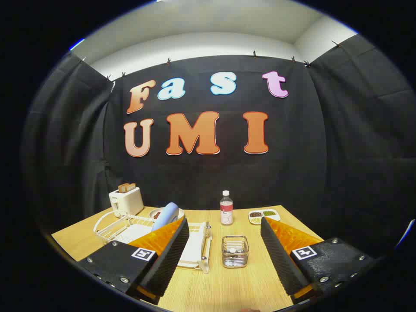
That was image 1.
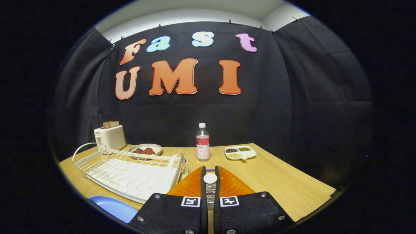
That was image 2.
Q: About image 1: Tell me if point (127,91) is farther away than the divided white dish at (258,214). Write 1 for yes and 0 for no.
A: 1
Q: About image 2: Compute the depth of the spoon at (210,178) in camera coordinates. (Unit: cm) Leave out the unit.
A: 10.1
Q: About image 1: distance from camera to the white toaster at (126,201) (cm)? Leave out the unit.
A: 61.6
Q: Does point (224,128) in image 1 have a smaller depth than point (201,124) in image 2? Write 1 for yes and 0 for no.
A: 0
